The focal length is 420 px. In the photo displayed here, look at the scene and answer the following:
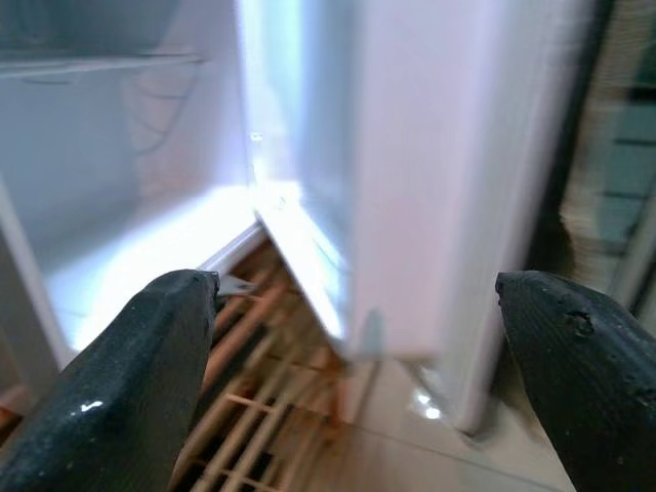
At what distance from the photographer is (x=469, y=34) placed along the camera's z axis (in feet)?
0.667

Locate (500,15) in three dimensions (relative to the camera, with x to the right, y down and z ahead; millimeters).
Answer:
(84, -109, 203)

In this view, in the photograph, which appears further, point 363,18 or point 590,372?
point 363,18

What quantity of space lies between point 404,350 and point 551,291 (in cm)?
22.5

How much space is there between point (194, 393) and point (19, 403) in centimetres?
32.2

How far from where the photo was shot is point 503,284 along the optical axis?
0.100 meters

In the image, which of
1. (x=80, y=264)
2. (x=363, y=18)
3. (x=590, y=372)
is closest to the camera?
(x=590, y=372)

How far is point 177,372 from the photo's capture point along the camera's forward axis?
0.074 meters

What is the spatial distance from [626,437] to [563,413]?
15 millimetres

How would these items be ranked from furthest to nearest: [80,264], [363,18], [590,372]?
[80,264], [363,18], [590,372]

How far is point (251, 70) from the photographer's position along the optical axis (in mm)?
487

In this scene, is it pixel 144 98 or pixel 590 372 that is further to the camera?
pixel 144 98

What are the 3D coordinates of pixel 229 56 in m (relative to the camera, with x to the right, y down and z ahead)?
(-0.127, -0.232, 0.527)

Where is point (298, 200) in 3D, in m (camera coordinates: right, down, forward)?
(-0.036, -0.047, 0.498)

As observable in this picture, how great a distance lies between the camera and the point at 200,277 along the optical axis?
8.9 centimetres

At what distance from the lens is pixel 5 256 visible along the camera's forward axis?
25.5 centimetres

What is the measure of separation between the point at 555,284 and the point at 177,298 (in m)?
0.072

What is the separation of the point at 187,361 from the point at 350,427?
91.2 cm

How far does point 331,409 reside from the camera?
0.831 metres

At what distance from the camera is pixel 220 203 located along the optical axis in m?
0.571

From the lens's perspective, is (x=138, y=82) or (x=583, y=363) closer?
(x=583, y=363)

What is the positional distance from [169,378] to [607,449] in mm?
72

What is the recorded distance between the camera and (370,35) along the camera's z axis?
0.202 meters
